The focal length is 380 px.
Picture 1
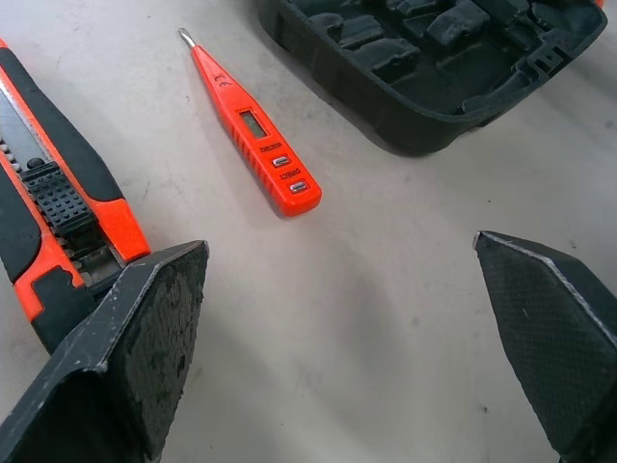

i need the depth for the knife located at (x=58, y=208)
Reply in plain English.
Its depth is about 10.3 cm.

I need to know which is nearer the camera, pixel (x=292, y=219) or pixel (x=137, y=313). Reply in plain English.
pixel (x=137, y=313)

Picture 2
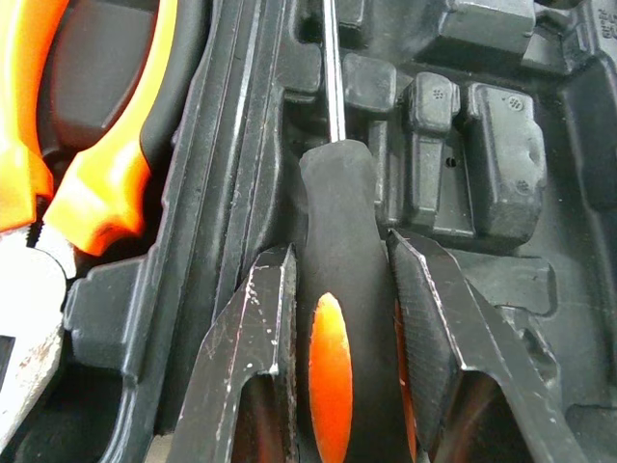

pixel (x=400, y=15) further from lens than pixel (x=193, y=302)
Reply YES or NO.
YES

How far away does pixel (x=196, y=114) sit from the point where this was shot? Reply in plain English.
Depth: 9.4 cm.

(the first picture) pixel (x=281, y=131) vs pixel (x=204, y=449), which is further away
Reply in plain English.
pixel (x=281, y=131)

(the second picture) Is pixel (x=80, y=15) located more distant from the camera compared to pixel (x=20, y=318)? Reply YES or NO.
YES

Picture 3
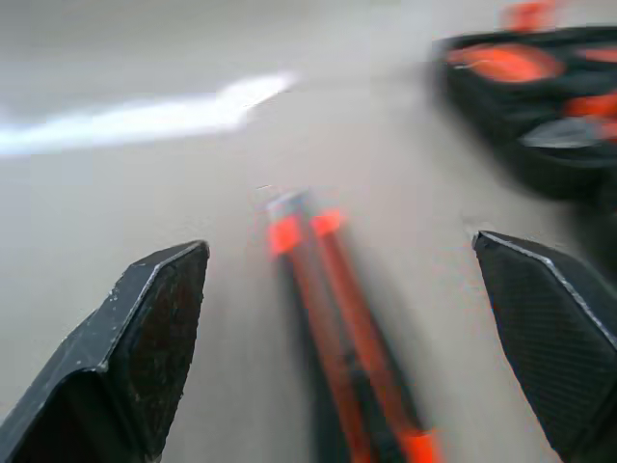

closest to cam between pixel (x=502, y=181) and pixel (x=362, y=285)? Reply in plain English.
Pixel (x=362, y=285) is the nearer one.

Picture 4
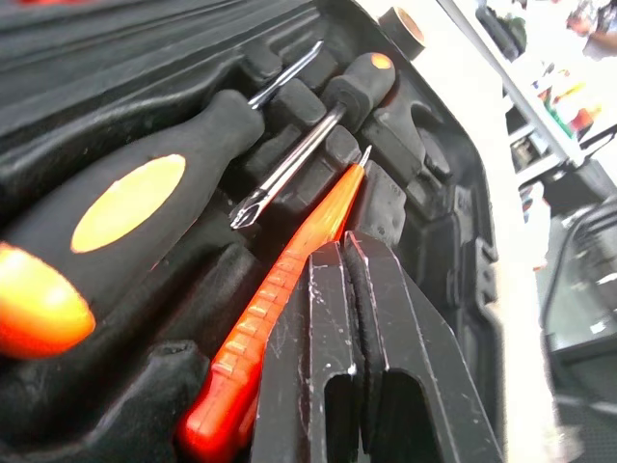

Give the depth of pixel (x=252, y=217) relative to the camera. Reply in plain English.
Somewhere near 10.4 cm.

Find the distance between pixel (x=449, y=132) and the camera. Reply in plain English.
It's roughly 21.8 cm from the lens.

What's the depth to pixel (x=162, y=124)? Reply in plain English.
9.0 cm.

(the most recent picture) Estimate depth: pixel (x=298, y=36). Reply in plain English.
About 15.4 cm from the camera.

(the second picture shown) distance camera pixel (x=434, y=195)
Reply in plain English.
It's about 10.9 cm away.

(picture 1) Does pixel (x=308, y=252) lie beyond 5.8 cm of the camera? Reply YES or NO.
YES

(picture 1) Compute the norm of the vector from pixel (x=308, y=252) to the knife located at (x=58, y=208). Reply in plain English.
I get 7.6 cm.

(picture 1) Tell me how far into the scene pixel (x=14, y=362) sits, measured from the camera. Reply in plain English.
It's 9.5 cm away.

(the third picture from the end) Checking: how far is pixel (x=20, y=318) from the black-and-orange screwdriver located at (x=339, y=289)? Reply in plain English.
About 6.6 cm apart.

